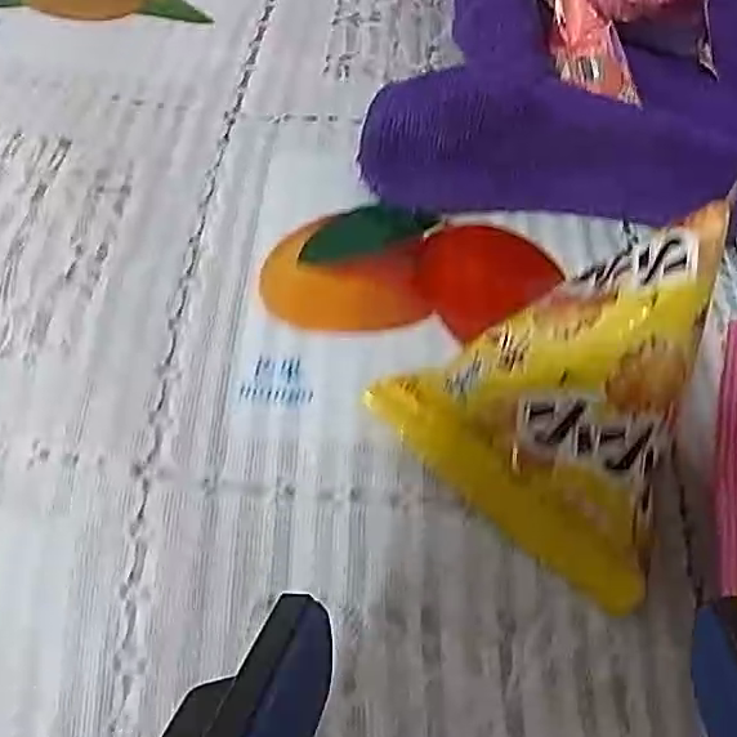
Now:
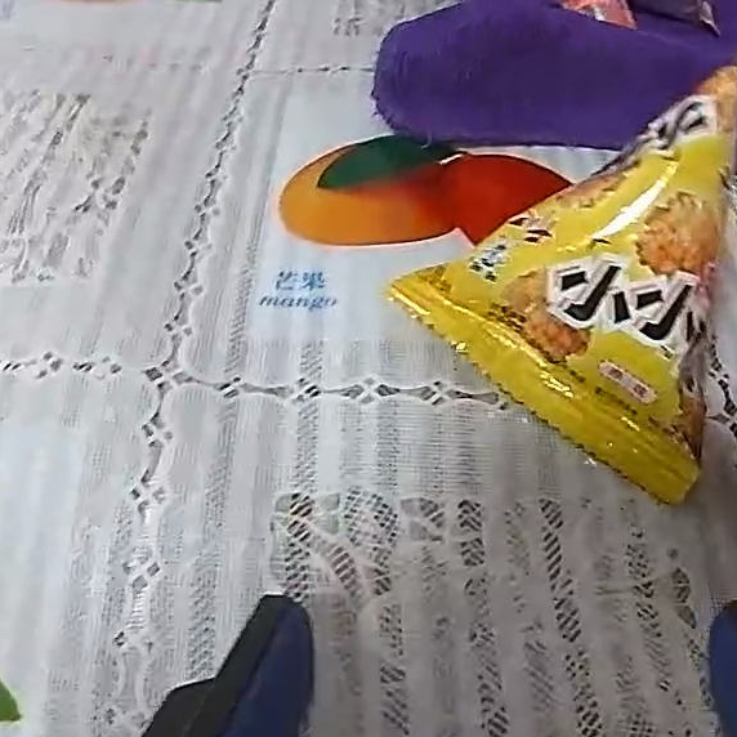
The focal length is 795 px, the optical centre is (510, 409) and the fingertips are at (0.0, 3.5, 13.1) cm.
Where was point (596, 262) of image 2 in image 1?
[565, 398]
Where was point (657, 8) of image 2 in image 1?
[658, 45]
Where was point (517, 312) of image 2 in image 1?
[486, 434]
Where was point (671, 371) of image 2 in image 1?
[628, 501]
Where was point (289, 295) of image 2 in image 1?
[268, 386]
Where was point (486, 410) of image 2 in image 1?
[451, 518]
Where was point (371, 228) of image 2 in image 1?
[350, 312]
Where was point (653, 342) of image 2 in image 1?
[613, 476]
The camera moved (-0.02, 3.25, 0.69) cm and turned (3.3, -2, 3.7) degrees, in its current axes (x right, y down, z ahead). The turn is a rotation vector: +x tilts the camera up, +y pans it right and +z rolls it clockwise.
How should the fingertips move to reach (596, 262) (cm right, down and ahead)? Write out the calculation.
In image 1: (565, 398)
Lens distortion: small
Corrected for the turn = (565, 398) rotated by (-3.3, 2, -3.7) degrees = (594, 439)
Disparity in y = 439 - 262 = 177 px
Pixels from centre = 439 - 409 = 30 px
Depth = (focal length * move down - pixels from centre * move ahead) / disparity = (795 * 3.25 - 30 * 0.69) / 177 = (2583.75 - 20.7) / 177 = 2563.05 / 177 = 14.5 cm
Right of the camera = (x - centre x) * depth / focal length = (596 - 510) * 14.5 / 795 = 1.6 cm
Down from the camera = (y - centre y) * depth / focal length = (262 - 409) * 14.5 / 795 = -2.7 cm
From the fingertips = (right, down, depth) - fingertips = (1.6, -2.7, 14.5) - (0.0, 3.5, 13.1) = (1.6, -6.2, 1.4) cm
Between the fingers? no
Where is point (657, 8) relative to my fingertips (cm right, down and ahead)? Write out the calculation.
In image 1: (658, 45)
Lens distortion: too large to triangulate
Depth ≈ 29.2 cm
Right of the camera ≈ 6.0 cm
Down from the camera ≈ -16.5 cm
From the fingertips = (right, down, depth) - fingertips = (6.0, -16.5, 29.2) - (0.0, 3.5, 13.1) = (6.0, -20.0, 16.1) cm
Between the fingers? no
